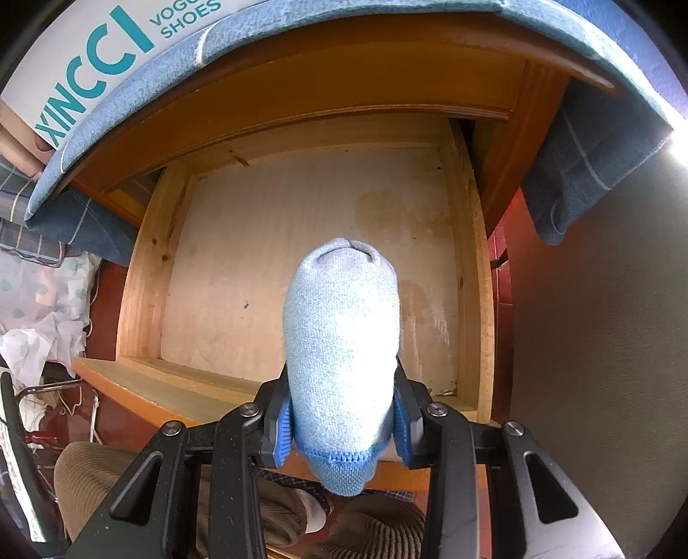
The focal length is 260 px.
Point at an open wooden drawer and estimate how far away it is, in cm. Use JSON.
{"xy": [146, 275], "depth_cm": 25.7}
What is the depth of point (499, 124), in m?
0.123
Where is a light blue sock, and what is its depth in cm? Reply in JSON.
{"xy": [342, 344], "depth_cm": 8.3}
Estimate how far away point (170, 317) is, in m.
0.283
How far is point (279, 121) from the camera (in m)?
0.136
